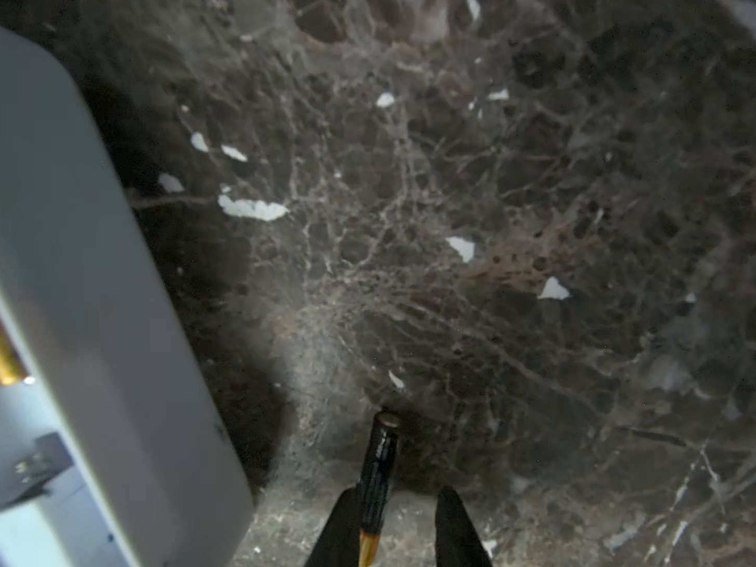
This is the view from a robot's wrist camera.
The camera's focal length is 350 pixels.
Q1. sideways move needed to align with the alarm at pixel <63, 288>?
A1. 6.2 centimeters to the left

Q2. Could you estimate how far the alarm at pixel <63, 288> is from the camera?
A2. 6.4 centimeters

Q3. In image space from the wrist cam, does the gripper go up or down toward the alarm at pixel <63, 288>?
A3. up

